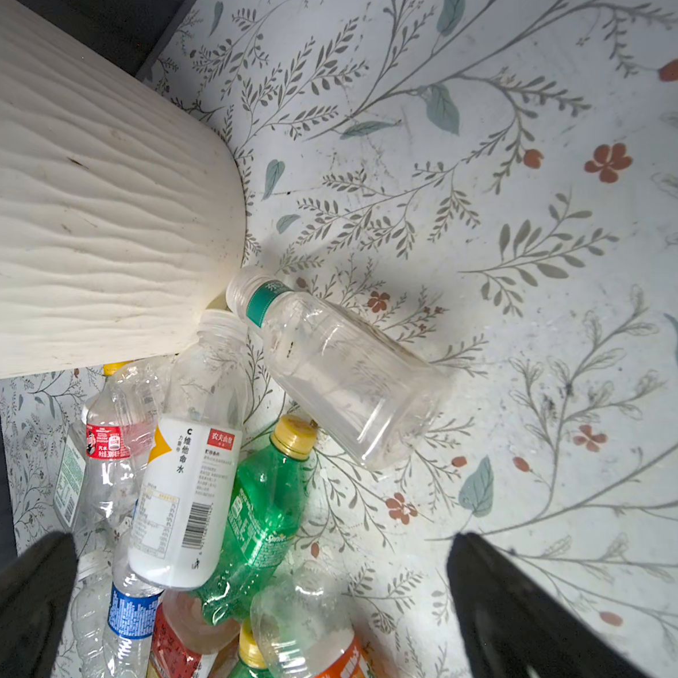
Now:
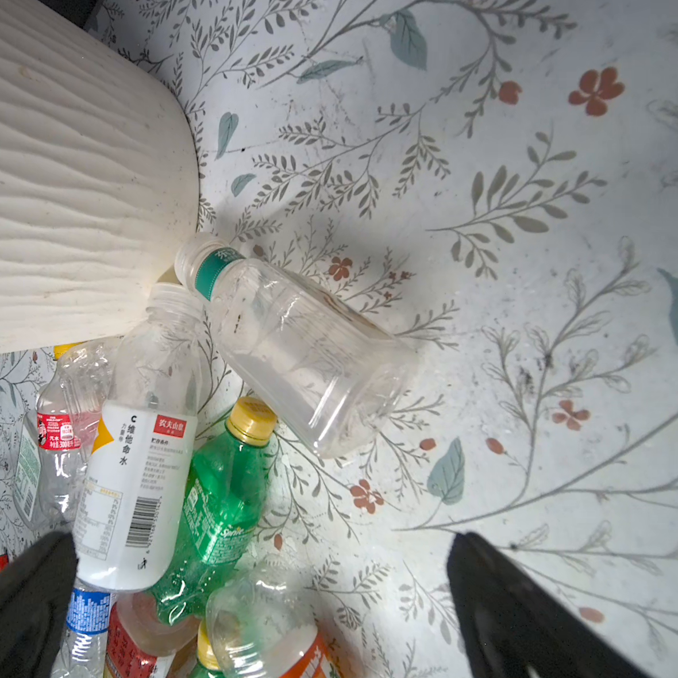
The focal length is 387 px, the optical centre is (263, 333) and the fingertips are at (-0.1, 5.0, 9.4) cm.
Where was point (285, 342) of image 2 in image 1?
[325, 366]
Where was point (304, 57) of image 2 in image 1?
[347, 116]
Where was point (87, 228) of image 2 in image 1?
[156, 262]
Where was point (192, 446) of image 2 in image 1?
[237, 458]
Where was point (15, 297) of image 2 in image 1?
[93, 322]
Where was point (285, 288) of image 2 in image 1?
[327, 316]
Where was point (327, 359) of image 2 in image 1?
[371, 383]
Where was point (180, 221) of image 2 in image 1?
[229, 254]
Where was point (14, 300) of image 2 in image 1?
[92, 324]
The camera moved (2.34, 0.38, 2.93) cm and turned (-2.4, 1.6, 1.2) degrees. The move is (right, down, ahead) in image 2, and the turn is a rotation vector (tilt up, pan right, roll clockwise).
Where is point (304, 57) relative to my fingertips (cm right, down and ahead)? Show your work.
Same point in image 1: (347, 116)
Lens distortion: small
Corrected for the turn = (347, 116) rotated by (2.4, -1.6, -1.2) degrees = (333, 94)
Disparity in y = 94 - 57 = 37 px
Pixels from centre = 94 - 333 = -239 px
Depth = (focal length * move down - pixels from centre * move ahead) / disparity = (387 * 0.38 - (-239) * 2.93) / 37 = (147.06 - (-700.27)) / 37 = 847.33 / 37 = 22.9 cm
Right of the camera: about 2.5 cm
Down from the camera: about -15.3 cm
From the fingertips = (right, down, depth) - fingertips = (2.5, -15.3, 22.9) - (-0.1, 5.0, 9.4) = (2.6, -20.3, 13.5) cm
Between the fingers? no
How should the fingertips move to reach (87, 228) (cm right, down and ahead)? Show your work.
Same point in image 1: (156, 262)
Lens distortion: small
Corrected for the turn = (156, 262) rotated by (2.4, -1.6, -1.2) degrees = (142, 247)
Disparity in x = 142 - 87 = 55 px
Pixels from centre = 142 - 263 = -121 px
Depth = (focal length * move right - pixels from centre * move ahead) / disparity = (387 * 2.34 - (-121) * 2.93) / 55 = (905.58 - (-354.53)) / 55 = 1260.11 / 55 = 22.9 cm
Right of the camera: about -10.4 cm
Down from the camera: about -5.8 cm
From the fingertips = (right, down, depth) - fingertips = (-10.4, -5.8, 22.9) - (-0.1, 5.0, 9.4) = (-10.3, -10.8, 13.5) cm
Between the fingers? no
